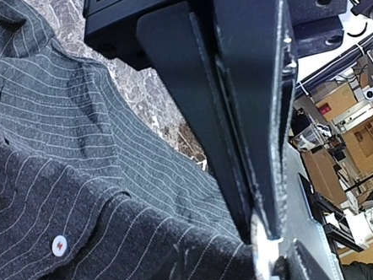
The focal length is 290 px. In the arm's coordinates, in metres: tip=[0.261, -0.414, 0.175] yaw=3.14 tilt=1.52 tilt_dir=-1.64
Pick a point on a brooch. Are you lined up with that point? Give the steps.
Brooch: pixel (267, 266)
Going straight down, the gripper lands at: (237, 255)
Error right in the picture ≈ -0.004 m
Error up in the picture ≈ -0.012 m
Picture right, in the arm's axes = (cos(yaw), sin(yaw)) = (cos(3.14), sin(3.14)) = (-1.000, 0.002)
Picture up, in the arm's axes = (-sin(yaw), cos(yaw)) = (-0.002, -1.000)
Move = error right × picture right + error up × picture up = -0.004 × (-1.000, 0.002) + (-0.012) × (-0.002, -1.000) = (0.004, 0.012) m
New position = tip + move = (0.261, -0.414) + (0.004, 0.012) = (0.265, -0.402) m
Distance to move = √(0.004² + 0.012²) = 0.013 m
Lined up (within 0.02 m)? 0.013 < 0.02, so yes
